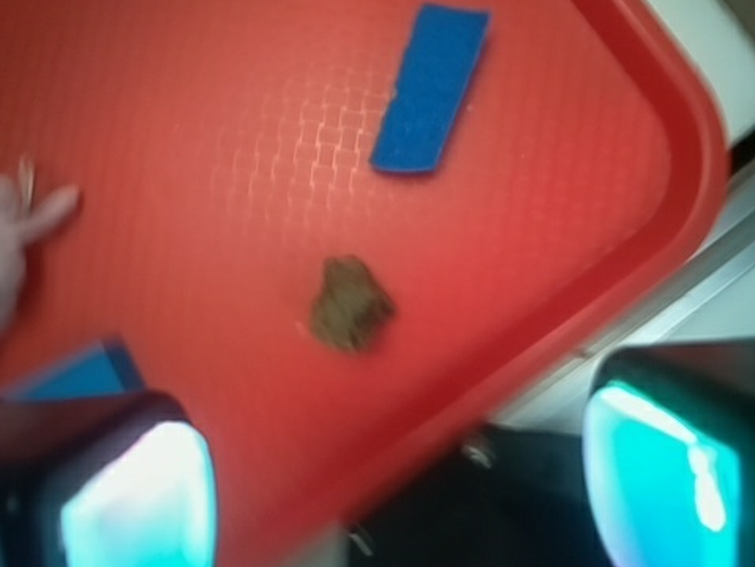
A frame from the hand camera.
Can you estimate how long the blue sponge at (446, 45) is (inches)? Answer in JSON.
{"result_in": 2.8}
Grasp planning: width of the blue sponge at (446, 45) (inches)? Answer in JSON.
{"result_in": 1.1}
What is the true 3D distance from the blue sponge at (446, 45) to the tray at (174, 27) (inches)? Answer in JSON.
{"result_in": 4.7}
